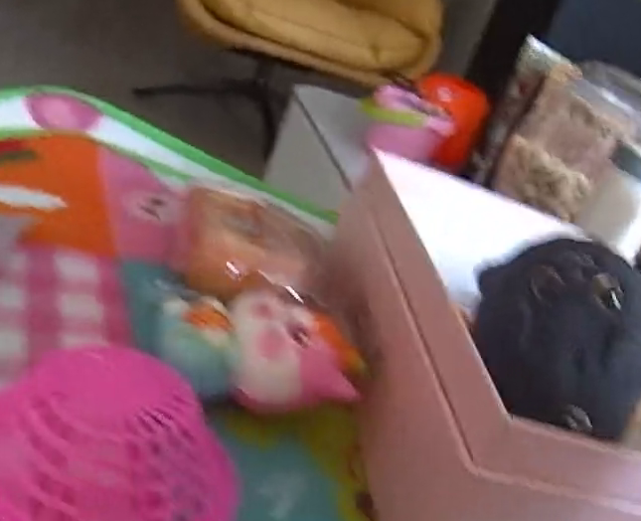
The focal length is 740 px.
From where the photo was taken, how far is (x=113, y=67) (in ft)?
7.93

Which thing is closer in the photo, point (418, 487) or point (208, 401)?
point (418, 487)

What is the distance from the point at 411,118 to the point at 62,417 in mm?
882

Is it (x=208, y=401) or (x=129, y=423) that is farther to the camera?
(x=208, y=401)

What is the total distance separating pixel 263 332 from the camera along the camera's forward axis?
24.5 centimetres

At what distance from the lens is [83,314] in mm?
272

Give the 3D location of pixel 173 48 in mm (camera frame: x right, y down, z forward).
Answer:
(-560, -865, 2875)

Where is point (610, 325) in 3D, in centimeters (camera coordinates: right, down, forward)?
(9.7, 1.8, 23.5)

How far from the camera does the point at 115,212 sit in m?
0.35

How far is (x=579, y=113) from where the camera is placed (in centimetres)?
87.4

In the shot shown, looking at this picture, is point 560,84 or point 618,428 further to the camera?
point 560,84

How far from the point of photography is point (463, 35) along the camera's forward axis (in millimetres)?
3653

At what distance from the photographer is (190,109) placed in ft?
7.36

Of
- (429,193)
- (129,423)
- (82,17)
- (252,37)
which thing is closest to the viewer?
(129,423)

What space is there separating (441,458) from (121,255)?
0.18 metres

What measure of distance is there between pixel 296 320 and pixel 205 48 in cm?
284.9

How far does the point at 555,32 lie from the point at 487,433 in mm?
2254

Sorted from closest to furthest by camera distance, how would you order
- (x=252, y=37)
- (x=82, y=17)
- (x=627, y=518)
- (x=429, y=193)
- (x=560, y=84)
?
(x=627, y=518), (x=429, y=193), (x=560, y=84), (x=252, y=37), (x=82, y=17)

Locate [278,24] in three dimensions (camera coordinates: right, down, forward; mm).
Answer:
(-89, -602, 1828)

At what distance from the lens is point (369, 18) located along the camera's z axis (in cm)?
196.9

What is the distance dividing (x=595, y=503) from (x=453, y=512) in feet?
0.15

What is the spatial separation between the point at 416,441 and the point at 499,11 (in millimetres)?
2569

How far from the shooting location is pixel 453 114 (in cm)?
109.4
